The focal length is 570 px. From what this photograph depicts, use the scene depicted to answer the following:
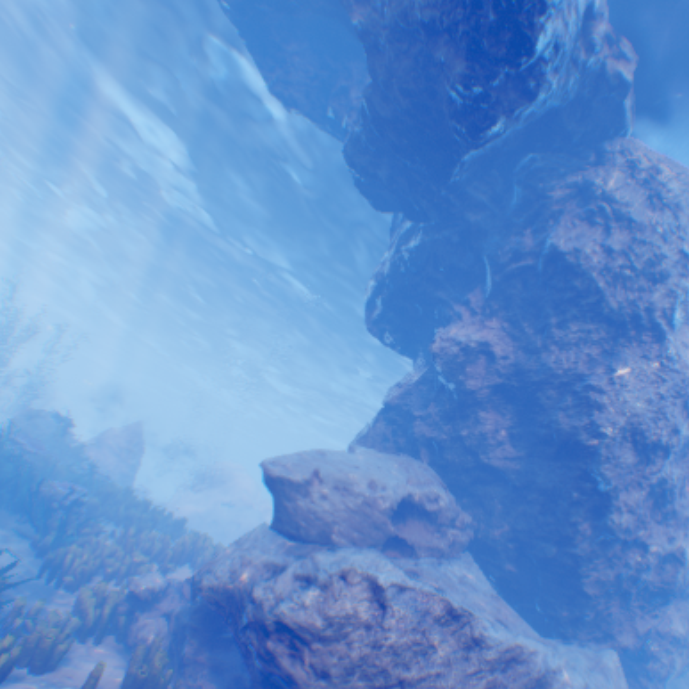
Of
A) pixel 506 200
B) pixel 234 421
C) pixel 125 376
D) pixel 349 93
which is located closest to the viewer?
pixel 506 200

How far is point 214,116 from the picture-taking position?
18.3 meters

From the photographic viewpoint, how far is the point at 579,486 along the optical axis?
31.4 feet

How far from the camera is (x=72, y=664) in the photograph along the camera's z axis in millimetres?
9307

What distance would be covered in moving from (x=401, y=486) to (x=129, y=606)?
5300 millimetres

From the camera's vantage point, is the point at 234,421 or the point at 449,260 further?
the point at 234,421

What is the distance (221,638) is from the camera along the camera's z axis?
953cm

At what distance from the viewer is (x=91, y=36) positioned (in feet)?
59.4

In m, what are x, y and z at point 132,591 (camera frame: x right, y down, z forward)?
(-3.62, 4.38, 10.42)

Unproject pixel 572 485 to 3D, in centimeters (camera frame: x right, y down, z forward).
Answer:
(416, 256, 967)

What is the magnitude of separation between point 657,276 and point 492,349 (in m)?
3.30

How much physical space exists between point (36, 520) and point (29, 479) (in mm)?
1171

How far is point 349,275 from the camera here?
74.4 ft

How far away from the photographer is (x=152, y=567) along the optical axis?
1296cm

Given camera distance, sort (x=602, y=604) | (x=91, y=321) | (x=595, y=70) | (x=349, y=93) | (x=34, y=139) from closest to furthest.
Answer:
(x=595, y=70), (x=602, y=604), (x=349, y=93), (x=34, y=139), (x=91, y=321)

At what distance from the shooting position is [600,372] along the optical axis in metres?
9.64

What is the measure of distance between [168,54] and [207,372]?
3948 centimetres

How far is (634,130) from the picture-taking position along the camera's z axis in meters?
10.8

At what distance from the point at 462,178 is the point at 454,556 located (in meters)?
7.22

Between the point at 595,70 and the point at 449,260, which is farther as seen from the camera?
the point at 449,260

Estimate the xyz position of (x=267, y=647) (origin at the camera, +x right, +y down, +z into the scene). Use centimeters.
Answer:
(-98, 409, 764)

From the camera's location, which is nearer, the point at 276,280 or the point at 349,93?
the point at 349,93

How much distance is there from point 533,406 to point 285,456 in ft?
15.5
